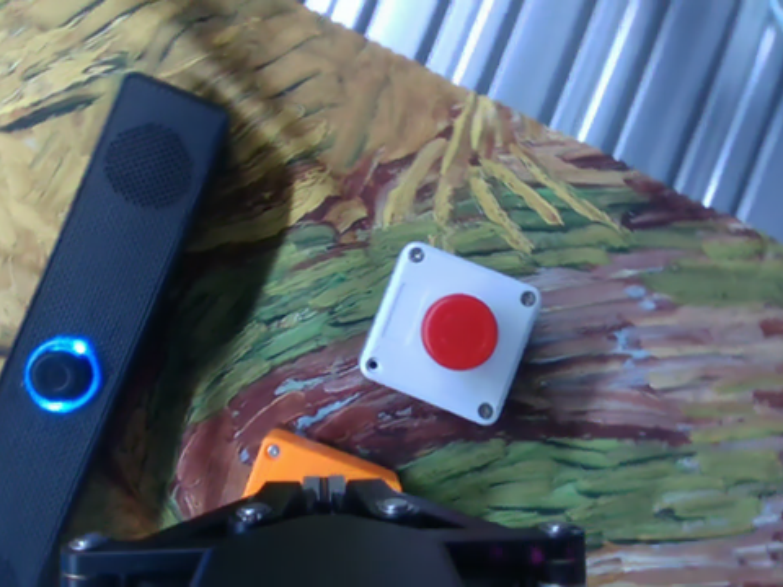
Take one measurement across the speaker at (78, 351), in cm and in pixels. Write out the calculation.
Actual size ≈ 5.7 cm
Opposite edges: (21, 327), (128, 372)
Apparent size = √((128 - 21)² + (372 - 327)²) = 116 px
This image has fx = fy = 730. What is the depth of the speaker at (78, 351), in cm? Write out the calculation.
Depth = focal length · actual size / apparent size = 730 · 5.7 / 116 = 35.9 cm
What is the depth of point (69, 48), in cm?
43.3
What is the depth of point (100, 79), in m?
0.43
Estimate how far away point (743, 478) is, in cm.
41.2
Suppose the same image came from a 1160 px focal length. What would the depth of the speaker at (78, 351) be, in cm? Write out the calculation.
Depth = focal length · actual size / apparent size = 1160 · 5.7 / 116 = 57.0 cm
